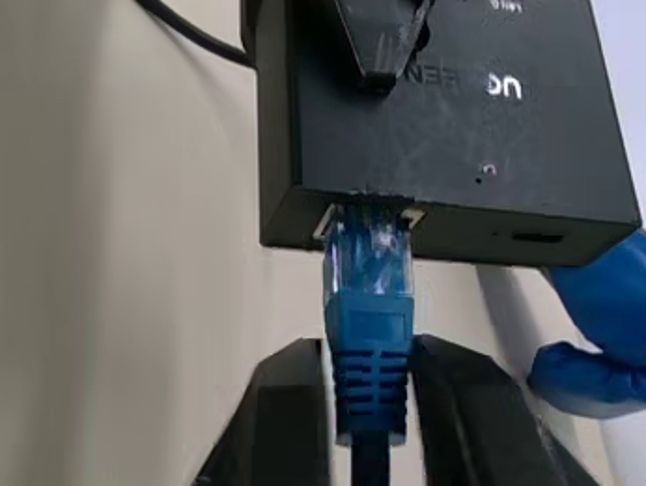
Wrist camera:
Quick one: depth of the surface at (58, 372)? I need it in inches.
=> About 6.8 in.
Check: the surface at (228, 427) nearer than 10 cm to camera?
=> Yes.
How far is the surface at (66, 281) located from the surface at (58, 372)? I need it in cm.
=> About 2.6 cm.
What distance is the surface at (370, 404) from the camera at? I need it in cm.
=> About 9.3 cm.
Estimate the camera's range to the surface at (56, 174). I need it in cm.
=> About 20.2 cm.
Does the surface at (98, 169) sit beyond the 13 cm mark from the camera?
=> Yes.
